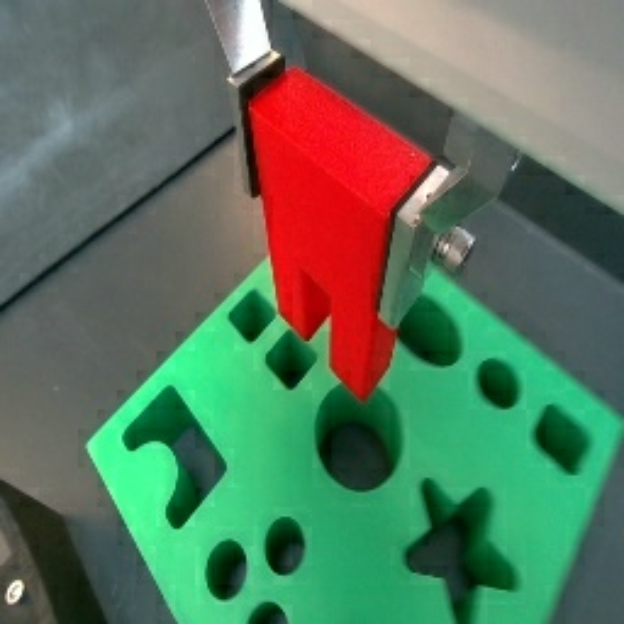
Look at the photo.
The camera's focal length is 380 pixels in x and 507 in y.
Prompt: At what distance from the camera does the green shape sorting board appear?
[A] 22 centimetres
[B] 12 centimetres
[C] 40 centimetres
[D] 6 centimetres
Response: [A]

